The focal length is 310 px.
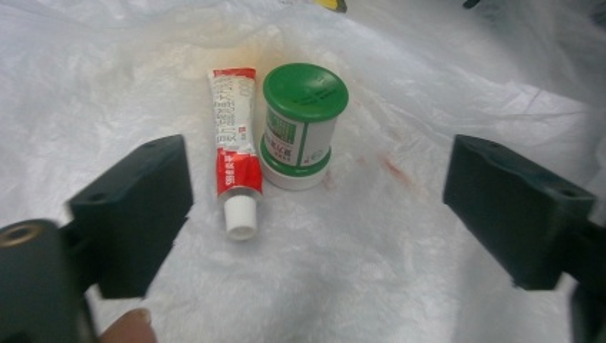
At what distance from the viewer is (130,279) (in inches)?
2.72

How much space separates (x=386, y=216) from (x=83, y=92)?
18.8 cm

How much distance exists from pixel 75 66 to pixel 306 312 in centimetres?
19.6

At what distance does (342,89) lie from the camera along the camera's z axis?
5.65 inches

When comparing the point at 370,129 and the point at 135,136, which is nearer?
the point at 135,136

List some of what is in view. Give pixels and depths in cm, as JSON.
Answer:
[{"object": "green-lidded jar", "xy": [299, 125], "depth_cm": 13.5}, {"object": "plastic bag", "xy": [400, 272], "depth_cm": 15.0}, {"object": "red-and-white tube", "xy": [235, 150], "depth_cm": 15.9}]

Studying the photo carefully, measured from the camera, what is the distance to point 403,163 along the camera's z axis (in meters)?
0.19

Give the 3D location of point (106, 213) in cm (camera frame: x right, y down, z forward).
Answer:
(-4.0, 0.9, 6.3)

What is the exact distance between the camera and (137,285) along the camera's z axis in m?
0.07

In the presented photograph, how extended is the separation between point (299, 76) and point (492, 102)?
0.556ft

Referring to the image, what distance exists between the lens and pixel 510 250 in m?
0.07

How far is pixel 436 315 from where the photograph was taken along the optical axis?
0.459ft

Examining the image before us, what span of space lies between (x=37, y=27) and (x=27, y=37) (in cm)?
1.0

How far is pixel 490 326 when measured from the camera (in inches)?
5.49

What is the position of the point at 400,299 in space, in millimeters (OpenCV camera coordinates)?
(45, 58, 142)

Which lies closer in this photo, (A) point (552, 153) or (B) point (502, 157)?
(B) point (502, 157)

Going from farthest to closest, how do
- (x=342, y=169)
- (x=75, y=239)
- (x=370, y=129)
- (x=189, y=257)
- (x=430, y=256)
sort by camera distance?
(x=370, y=129), (x=342, y=169), (x=430, y=256), (x=189, y=257), (x=75, y=239)

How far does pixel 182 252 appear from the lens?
13.8 centimetres
